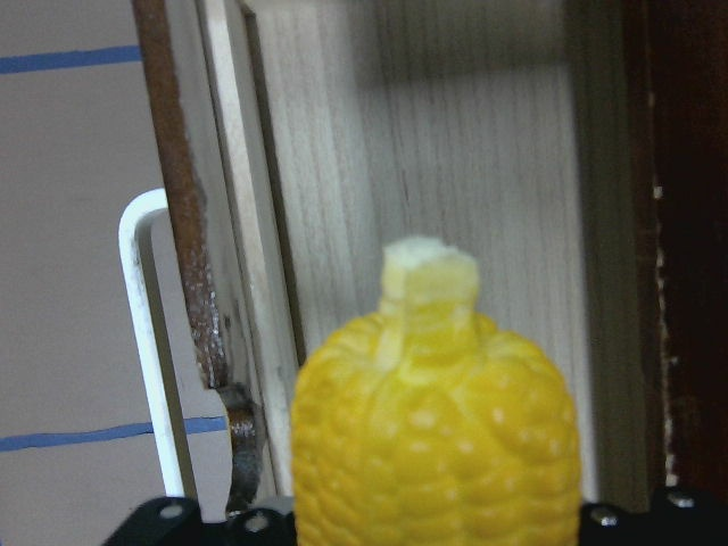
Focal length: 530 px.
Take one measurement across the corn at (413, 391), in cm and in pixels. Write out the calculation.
Actual size: about 5.3 cm
Edge pixels: (296, 391), (567, 391)
Size in the image = 567 - 296 = 271 px
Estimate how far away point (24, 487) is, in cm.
35.8
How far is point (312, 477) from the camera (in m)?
0.100
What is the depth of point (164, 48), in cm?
14.8
